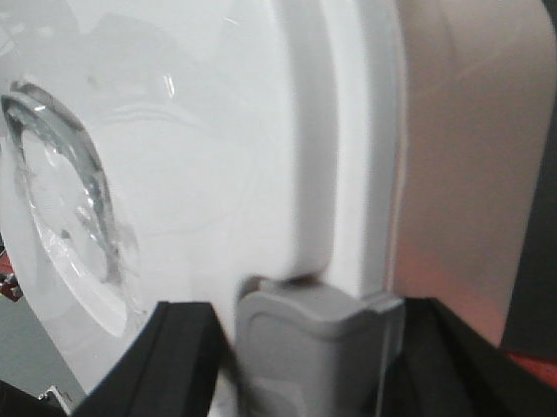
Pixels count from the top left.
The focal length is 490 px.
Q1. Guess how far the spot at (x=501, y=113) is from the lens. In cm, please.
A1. It's roughly 9.6cm from the lens.

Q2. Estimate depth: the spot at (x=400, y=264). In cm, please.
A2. It's roughly 9.3cm from the lens.

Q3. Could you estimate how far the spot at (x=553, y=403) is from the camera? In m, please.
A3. It's roughly 0.072m from the lens.

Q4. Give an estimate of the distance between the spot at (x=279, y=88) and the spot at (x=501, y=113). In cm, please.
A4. About 4.7cm.

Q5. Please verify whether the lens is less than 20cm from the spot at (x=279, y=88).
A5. yes

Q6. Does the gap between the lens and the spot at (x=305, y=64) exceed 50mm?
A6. yes

